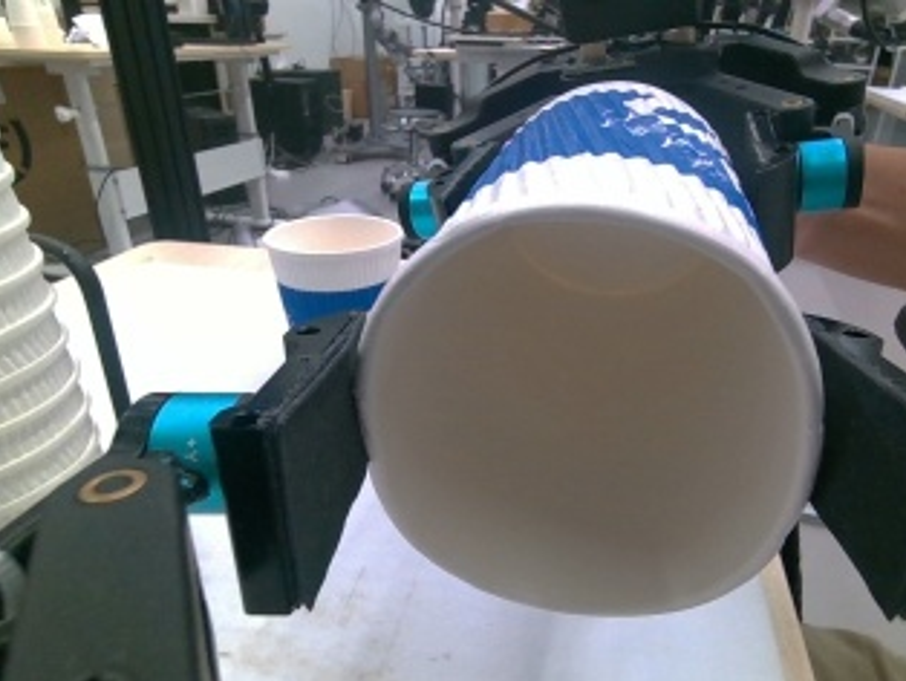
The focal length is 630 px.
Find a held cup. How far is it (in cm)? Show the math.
Pixel: (333, 266)
Endpoints: (275, 278), (398, 247)
Size in pixels = √((398 − 275)² + (278 − 247)²) = 127 px
True size ≈ 7.0 cm
Depth = focal length × true size ÷ size in pixels = 630 × 7.0 ÷ 127 = 34.7 cm
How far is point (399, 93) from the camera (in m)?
3.84
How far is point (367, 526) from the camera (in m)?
0.28
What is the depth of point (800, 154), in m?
0.13
